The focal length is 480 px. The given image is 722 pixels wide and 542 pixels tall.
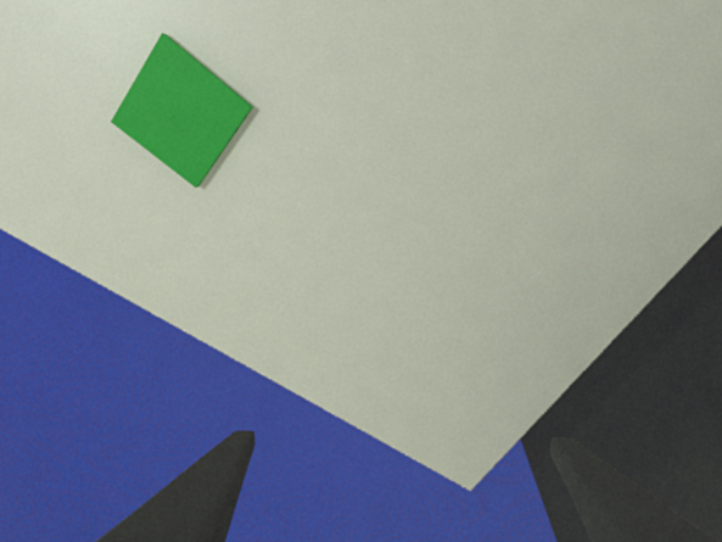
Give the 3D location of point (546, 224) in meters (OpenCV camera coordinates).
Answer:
(0.144, -0.036, 0.375)

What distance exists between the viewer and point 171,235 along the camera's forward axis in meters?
0.401

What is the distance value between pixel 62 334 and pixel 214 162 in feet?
3.718

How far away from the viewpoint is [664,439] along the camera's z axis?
1.478 ft

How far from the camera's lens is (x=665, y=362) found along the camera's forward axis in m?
0.500

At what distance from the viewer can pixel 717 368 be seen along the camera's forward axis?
441 millimetres

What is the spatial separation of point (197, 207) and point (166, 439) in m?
1.171

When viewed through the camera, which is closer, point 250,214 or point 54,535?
point 250,214

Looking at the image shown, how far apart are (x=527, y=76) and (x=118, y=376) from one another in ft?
4.241

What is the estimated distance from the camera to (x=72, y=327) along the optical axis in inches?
49.15

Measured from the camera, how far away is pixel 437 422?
0.444m

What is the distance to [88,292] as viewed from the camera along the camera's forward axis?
1.211 meters

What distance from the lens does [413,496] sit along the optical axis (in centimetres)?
135.6

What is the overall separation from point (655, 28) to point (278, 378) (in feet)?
1.298

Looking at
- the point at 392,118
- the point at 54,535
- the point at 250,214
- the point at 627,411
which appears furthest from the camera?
the point at 54,535

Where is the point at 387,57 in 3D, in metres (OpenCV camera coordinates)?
(0.019, -0.151, 0.343)
